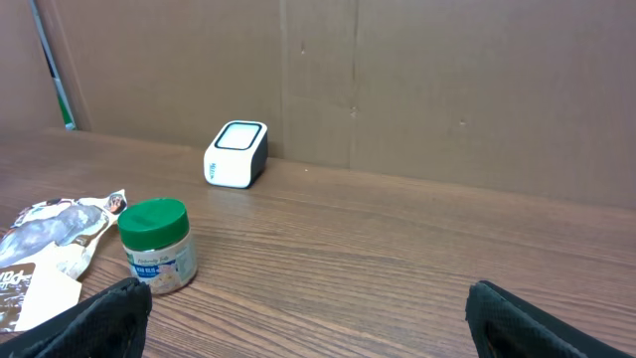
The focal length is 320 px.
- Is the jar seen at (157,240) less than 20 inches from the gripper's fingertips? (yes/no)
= Yes.
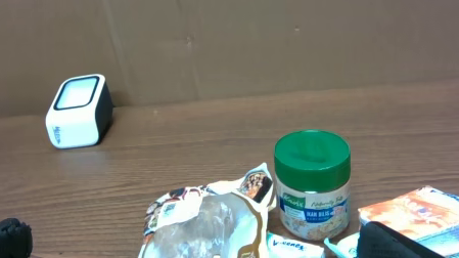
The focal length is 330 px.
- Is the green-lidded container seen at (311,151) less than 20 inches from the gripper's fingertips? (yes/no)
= Yes.
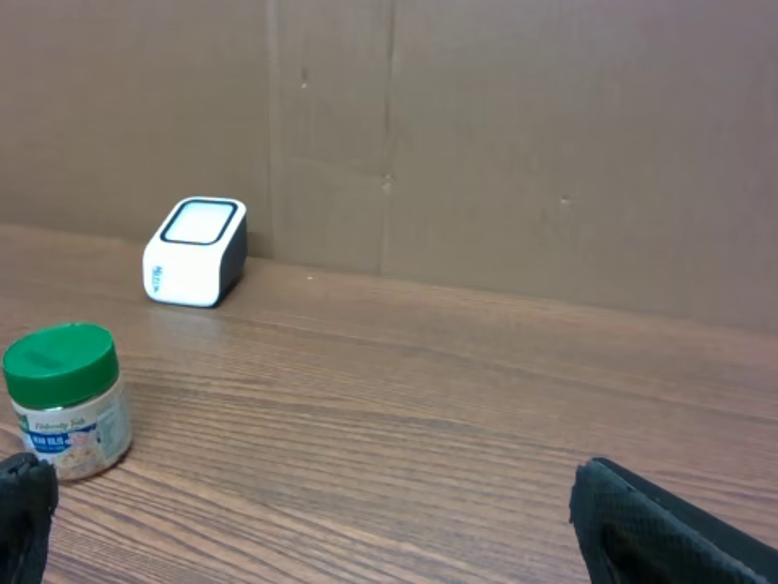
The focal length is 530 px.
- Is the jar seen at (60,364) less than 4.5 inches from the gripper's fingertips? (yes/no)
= No.
